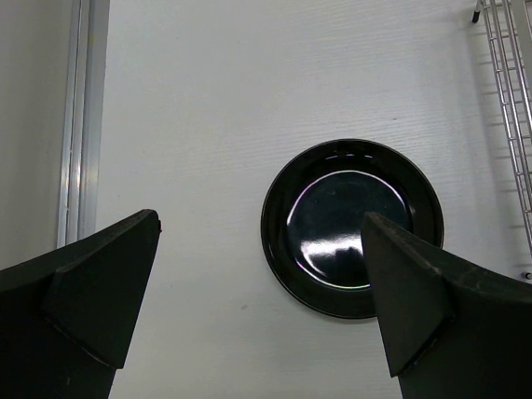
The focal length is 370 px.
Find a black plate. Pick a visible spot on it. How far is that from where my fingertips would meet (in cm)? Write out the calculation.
Where the fingertips would meet: at (257, 220), depth ≈ 14.9 cm
Black plate: at (352, 227), depth ≈ 31.9 cm
Ahead = object depth − fingertip depth = 31.9 − 14.9 = 17.0 cm
Right of the fingertips ≈ 7.7 cm
Down from the fingertips ≈ 2.5 cm
Total distance = √(ahead² + right² + down²) = √(17.0² + 7.7² + 2.5²) = 18.8 cm
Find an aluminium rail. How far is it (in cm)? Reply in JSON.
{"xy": [82, 92], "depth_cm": 44.8}
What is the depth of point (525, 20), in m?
0.22
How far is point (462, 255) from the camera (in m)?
0.30
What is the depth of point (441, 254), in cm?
9.7
